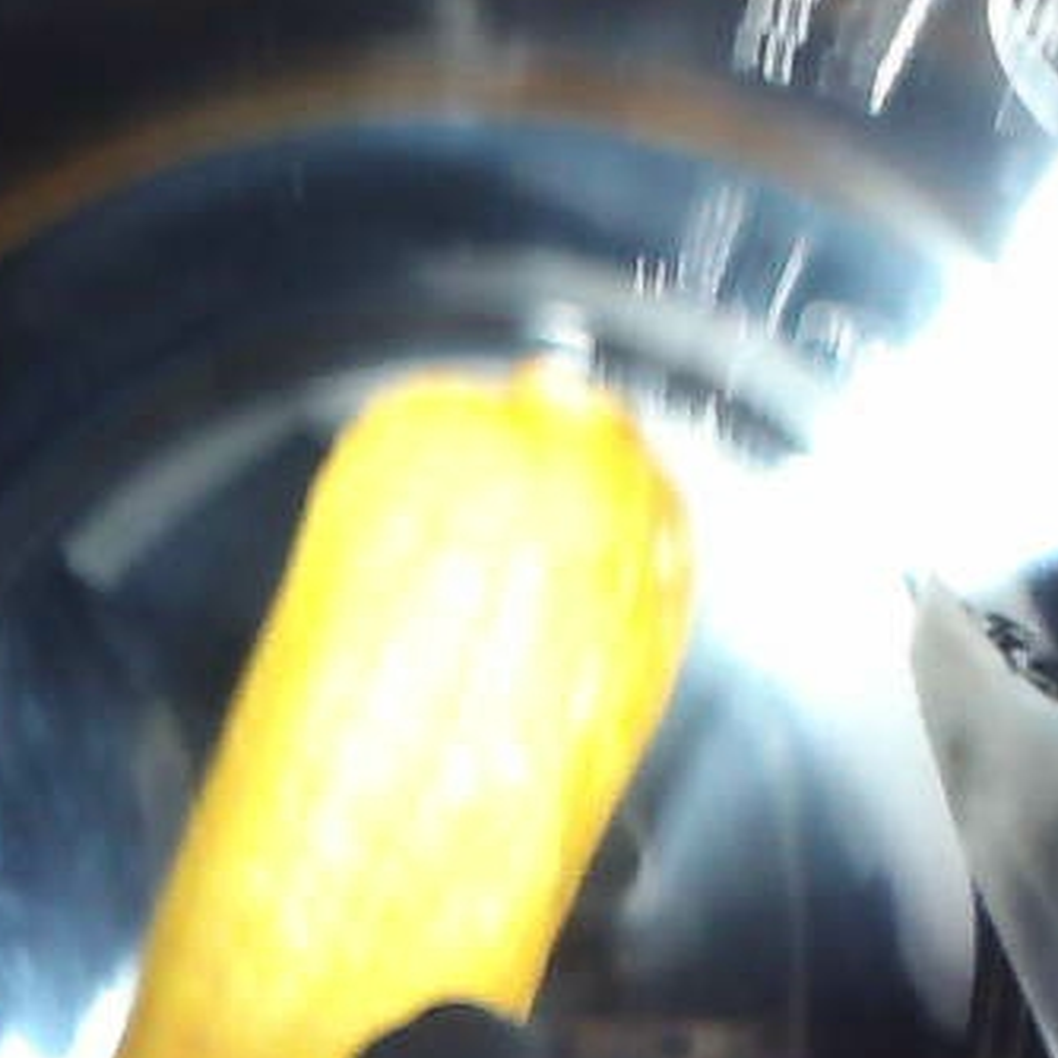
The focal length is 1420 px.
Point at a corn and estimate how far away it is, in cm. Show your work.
Pixel: (457, 714)
Opposite edges: (230, 712), (603, 833)
Span in pixels = √((603 - 230)² + (833 - 712)²) = 392 px
True span ≈ 3.5 cm
Depth = focal length × true span / span in pixels = 1420 × 3.5 / 392 = 12.7 cm
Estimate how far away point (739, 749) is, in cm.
17.6
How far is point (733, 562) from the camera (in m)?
0.180
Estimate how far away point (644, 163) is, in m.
0.168
